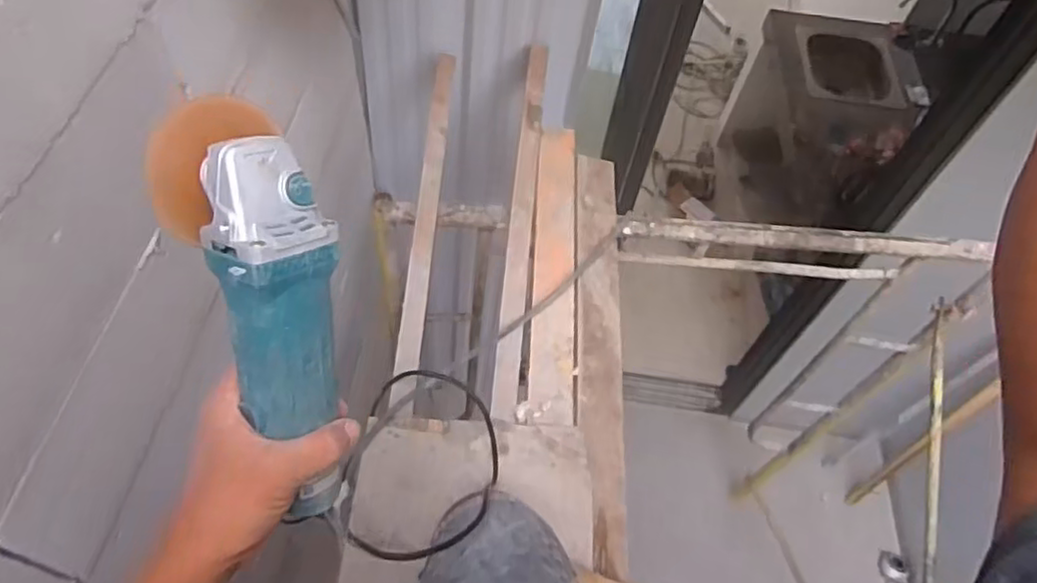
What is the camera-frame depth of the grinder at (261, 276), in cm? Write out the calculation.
Edge pixels: (175, 105), (338, 494)
True size across the line of sight ~ 26.5 cm
Size in pixels = sqrt((338 - 175)**2 + (494 - 105)**2) = 422 px
Focal length ~ 690 px
Distance from the camera = focal length * true size / size in pixels = 690 * 26.5 / 422 = 43.3 cm
